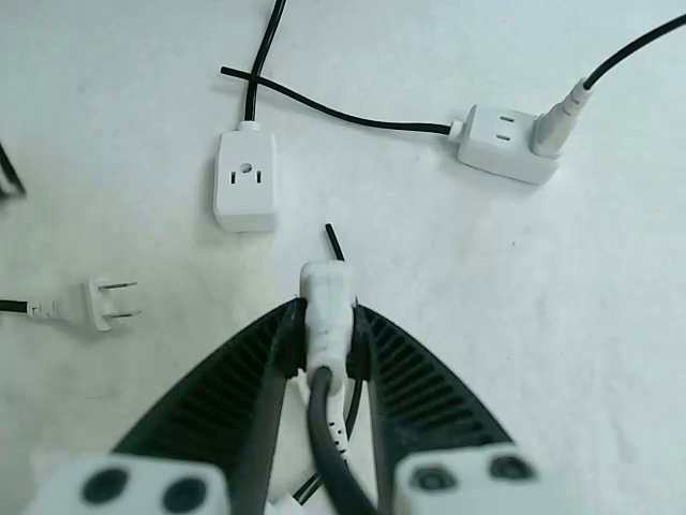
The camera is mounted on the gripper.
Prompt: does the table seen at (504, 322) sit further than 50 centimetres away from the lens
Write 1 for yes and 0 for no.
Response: 0

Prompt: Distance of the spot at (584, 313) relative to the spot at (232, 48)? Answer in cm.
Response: Roughly 23.7 centimetres in a straight line.

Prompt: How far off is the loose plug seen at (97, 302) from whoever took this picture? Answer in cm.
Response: Looks like 22.2 centimetres.

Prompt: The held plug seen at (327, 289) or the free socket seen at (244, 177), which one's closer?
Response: Closer: the held plug

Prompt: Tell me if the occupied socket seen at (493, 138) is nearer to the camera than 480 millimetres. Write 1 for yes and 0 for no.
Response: 1

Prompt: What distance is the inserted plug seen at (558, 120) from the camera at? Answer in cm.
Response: It's 22.3 centimetres away.

